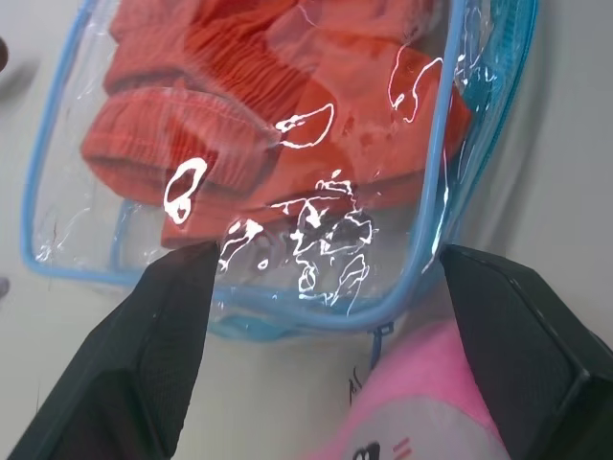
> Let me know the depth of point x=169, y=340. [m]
About 0.068 m
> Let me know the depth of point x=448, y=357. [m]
About 0.092 m
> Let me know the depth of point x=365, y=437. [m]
About 0.097 m
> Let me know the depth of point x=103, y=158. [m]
About 0.154 m
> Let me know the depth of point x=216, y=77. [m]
About 0.142 m
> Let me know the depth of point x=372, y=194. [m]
About 0.114 m
